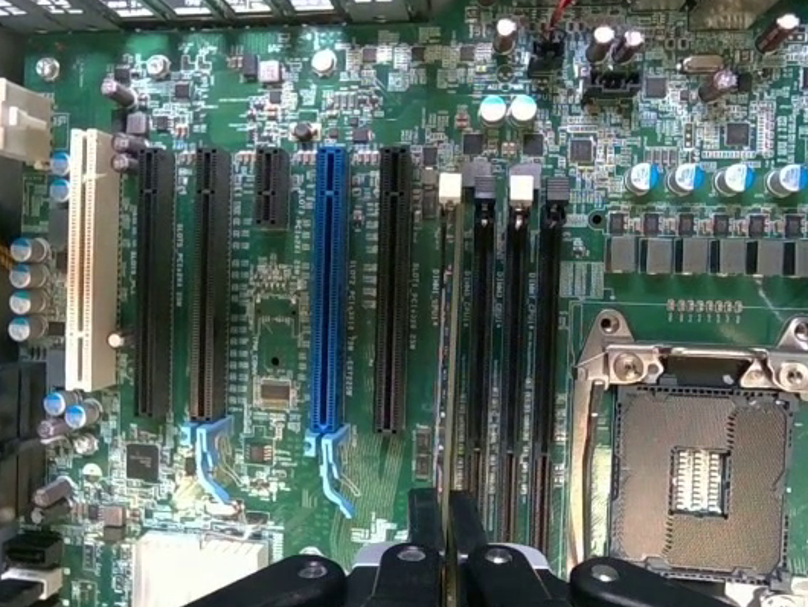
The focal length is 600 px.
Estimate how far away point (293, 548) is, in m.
0.202
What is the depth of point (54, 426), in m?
0.201
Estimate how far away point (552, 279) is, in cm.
18.6
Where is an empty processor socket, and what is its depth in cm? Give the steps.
Location: (700, 473)
Edges: (695, 576), (706, 388)
Size in the image = √((706 - 695)² + (576 - 388)²) = 188 px
Physical size ≈ 5.8 cm
Depth = focal length · physical size / size in the image = 600 · 5.8 / 188 = 18.5 cm
